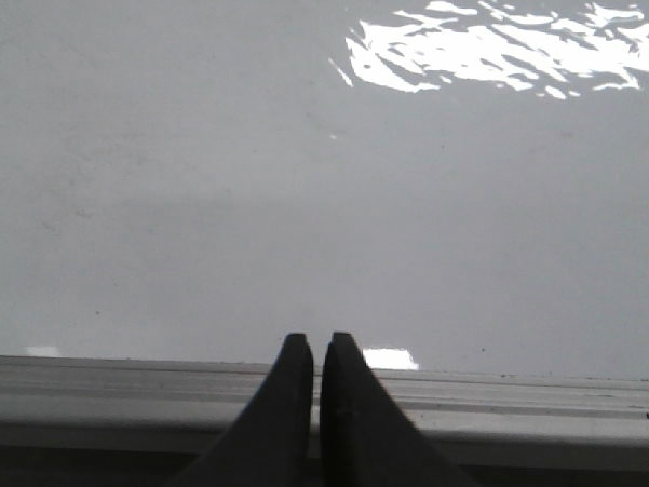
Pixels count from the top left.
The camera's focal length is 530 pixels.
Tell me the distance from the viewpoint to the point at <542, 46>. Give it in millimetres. 183
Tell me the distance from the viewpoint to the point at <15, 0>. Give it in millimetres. 190
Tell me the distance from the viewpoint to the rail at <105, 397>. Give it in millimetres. 164
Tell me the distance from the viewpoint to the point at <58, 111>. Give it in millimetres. 185
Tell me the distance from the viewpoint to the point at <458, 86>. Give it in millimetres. 182
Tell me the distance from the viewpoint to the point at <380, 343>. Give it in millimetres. 172
